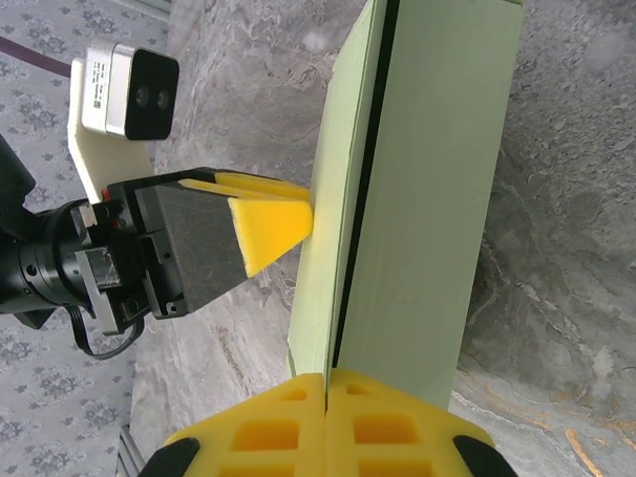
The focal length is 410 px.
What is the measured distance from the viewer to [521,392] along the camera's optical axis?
15.3cm

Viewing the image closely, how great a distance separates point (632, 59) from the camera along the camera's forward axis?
5.23 inches

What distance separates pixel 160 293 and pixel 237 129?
238 mm

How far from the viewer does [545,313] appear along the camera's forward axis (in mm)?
148

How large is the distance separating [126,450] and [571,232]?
28.18 inches

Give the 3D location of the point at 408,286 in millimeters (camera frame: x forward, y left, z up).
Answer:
(102, -23, -12)

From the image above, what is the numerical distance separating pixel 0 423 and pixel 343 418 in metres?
0.74

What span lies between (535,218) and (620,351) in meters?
0.05

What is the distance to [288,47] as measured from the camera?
1.066 ft

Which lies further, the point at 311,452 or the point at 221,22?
the point at 221,22

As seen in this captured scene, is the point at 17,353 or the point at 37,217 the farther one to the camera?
the point at 17,353

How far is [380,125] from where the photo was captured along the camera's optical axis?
0.312 ft

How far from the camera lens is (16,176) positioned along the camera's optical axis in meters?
0.21

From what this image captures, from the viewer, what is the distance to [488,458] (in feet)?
0.19

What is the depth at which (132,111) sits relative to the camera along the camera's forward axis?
0.19 metres

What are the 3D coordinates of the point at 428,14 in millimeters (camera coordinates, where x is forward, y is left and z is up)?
(95, -26, 52)

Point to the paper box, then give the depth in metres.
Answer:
(435, 195), 0.100 metres

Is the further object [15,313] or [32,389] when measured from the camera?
[32,389]
